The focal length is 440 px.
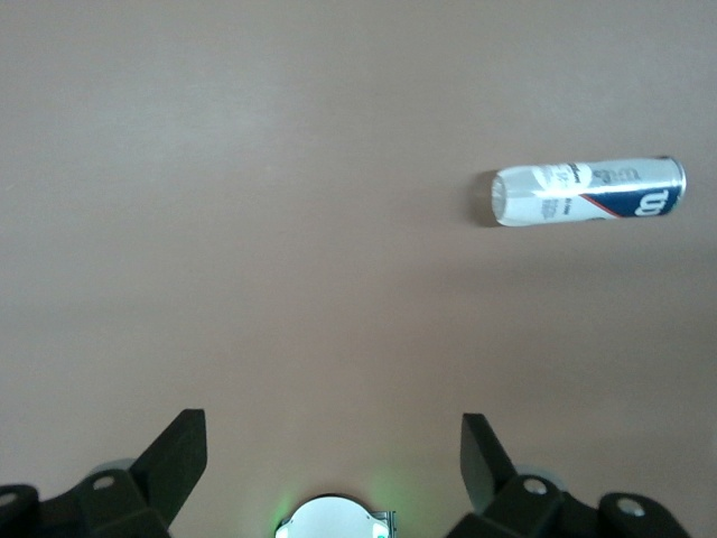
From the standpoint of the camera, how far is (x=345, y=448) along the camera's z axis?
2.260 ft

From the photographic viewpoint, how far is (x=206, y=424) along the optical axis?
0.675m

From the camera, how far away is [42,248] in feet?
1.965

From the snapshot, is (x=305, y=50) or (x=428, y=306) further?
(x=428, y=306)

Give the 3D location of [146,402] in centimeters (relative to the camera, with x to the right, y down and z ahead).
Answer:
(-33.2, 19.9, 66.4)

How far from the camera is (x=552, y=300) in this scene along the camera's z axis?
62.6cm

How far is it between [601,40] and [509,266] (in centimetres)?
30.4

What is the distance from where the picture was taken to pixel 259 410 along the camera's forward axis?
0.669 meters

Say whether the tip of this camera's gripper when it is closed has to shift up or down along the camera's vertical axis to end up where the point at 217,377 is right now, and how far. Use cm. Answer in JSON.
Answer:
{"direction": "down", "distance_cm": 9.4}

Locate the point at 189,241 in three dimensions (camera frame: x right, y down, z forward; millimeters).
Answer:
(-238, -45, 598)

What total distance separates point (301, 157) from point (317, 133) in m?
0.036

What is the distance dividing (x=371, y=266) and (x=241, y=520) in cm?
49.2

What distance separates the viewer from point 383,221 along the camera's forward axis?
0.593 metres

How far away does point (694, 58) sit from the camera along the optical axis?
544 mm

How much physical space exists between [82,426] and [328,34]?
0.681 meters

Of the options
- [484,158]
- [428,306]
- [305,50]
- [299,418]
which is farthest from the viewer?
[299,418]

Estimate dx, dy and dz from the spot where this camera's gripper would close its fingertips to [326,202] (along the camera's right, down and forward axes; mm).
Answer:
(-37, -158, 421)

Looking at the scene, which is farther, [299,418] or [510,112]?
[299,418]

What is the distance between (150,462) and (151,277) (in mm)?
552

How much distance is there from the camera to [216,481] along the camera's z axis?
2.309 ft

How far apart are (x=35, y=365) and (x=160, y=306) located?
8.72 inches

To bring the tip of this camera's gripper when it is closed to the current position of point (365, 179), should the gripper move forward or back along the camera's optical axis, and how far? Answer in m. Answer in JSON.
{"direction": "forward", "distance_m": 0.414}

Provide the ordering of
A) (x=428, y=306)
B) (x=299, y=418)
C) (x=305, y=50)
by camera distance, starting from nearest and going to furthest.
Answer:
(x=305, y=50) < (x=428, y=306) < (x=299, y=418)

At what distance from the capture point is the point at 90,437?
0.680m

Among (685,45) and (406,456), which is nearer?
(685,45)

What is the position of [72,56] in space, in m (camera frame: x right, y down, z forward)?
(-0.360, -0.270, 0.535)

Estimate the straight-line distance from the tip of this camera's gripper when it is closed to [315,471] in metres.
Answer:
0.598
